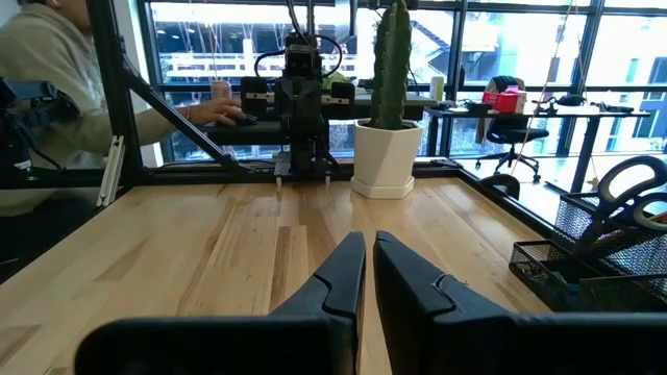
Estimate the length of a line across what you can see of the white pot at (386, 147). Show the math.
Actual span ~ 11.4 cm
Opposite edges: (354, 156), (413, 161)
Apparent span = sqrt((413 - 354)**2 + (161 - 156)**2) = 59 px
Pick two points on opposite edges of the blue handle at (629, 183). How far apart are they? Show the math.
Actual span ~ 4.0 cm
Opposite edges: (618, 163), (637, 197)
Apparent span = sqrt((637 - 618)**2 + (197 - 163)**2) = 39 px
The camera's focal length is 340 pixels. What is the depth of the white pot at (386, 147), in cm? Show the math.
Depth = focal length * actual span / apparent span = 340 * 11.4 / 59 = 65.7 cm
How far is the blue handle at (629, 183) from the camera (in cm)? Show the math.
Depth = focal length * actual span / apparent span = 340 * 4.0 / 39 = 34.9 cm
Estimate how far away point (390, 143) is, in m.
0.617
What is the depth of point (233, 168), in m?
0.743
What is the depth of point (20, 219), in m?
0.564
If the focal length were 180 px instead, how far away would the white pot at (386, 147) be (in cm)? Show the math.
Depth = focal length * actual span / apparent span = 180 * 11.4 / 59 = 34.8 cm
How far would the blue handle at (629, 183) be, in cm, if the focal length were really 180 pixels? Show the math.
Depth = focal length * actual span / apparent span = 180 * 4.0 / 39 = 18.5 cm
